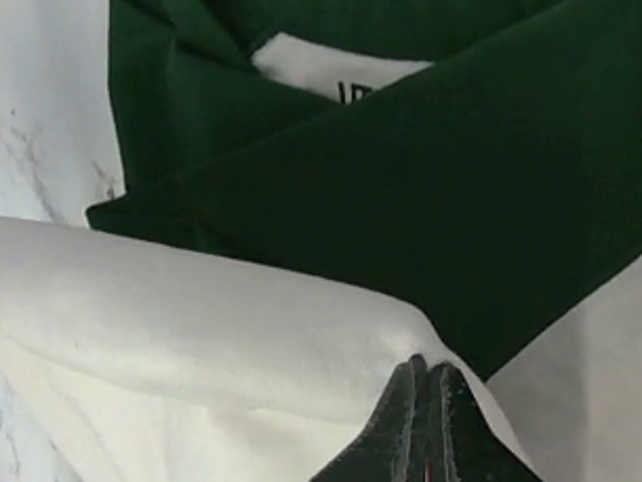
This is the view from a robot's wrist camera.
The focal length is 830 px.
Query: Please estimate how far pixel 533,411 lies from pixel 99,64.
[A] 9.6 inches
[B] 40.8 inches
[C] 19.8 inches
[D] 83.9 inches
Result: [A]
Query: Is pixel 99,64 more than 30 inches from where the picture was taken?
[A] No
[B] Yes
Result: [A]
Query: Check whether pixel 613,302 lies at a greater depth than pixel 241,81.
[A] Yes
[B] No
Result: [B]
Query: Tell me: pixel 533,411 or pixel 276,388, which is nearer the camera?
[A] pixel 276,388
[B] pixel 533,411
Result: [A]
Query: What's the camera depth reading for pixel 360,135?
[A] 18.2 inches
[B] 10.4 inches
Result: [B]
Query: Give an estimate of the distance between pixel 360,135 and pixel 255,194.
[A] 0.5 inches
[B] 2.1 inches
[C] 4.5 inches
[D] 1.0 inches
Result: [B]
